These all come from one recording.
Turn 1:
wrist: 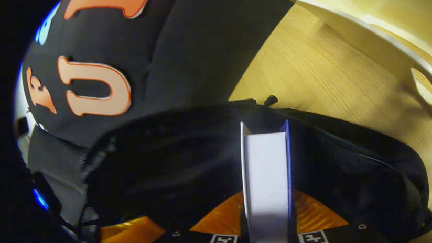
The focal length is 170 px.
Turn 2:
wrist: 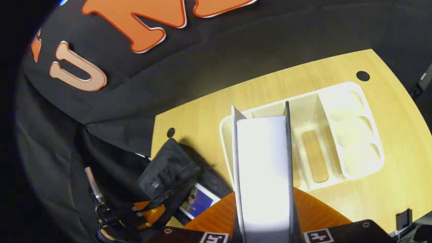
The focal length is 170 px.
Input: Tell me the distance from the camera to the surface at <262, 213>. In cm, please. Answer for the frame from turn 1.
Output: About 10.0 centimeters.
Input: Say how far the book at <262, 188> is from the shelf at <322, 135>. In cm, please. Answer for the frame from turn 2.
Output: Roughly 41.7 centimeters.
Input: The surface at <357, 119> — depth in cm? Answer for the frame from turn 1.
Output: The camera is 18.3 centimeters from the surface at <357, 119>.
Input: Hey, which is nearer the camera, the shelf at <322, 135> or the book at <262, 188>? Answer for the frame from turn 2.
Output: That would be the book.
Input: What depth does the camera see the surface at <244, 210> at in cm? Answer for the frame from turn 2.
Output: Depth: 9.4 centimeters.
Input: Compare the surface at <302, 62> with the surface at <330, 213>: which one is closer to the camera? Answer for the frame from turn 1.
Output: Looks like the surface at <330, 213>.
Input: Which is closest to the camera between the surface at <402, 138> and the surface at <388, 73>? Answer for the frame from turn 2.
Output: Looks like the surface at <402, 138>.
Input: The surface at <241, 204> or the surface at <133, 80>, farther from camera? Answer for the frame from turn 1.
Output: Probably the surface at <133, 80>.
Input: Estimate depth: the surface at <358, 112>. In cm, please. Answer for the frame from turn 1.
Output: The depth is 18.2 centimeters.
